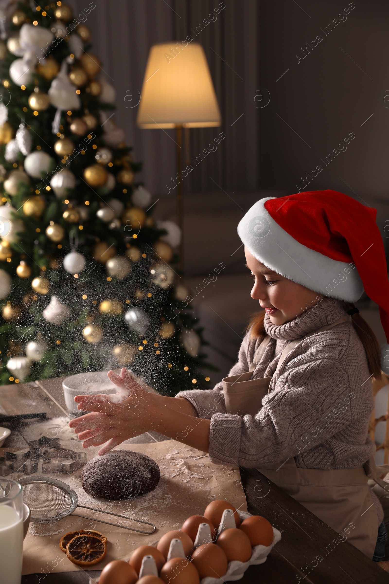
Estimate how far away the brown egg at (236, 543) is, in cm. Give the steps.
Edge pixels: (216, 544), (251, 544)
Real size ~ 4.1 cm
Size in the image = 251 - 216 = 35 px
Focal length ~ 510 px
Depth = focal length * real size / size in the image = 510 * 4.1 / 35 = 59.7 cm
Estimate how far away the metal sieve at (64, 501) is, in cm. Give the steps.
Edge pixels: (30, 513), (155, 527)
Real size ~ 18.0 cm
Size in the image = sqrt((155 - 30)**2 + (527 - 513)**2) = 126 px
Depth = focal length * real size / size in the image = 510 * 18.0 / 126 = 72.9 cm
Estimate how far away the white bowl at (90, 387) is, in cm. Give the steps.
Edge pixels: (65, 405), (110, 380)
Real size ~ 10.2 cm
Size in the image = sqrt((110 - 65)**2 + (405 - 380)**2) = 51 px
Depth = focal length * real size / size in the image = 510 * 10.2 / 51 = 102.0 cm
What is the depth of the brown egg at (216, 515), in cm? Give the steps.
Edge pixels: (203, 516), (239, 516)
Real size ~ 4.6 cm
Size in the image = 239 - 203 = 36 px
Depth = focal length * real size / size in the image = 510 * 4.6 / 36 = 65.2 cm
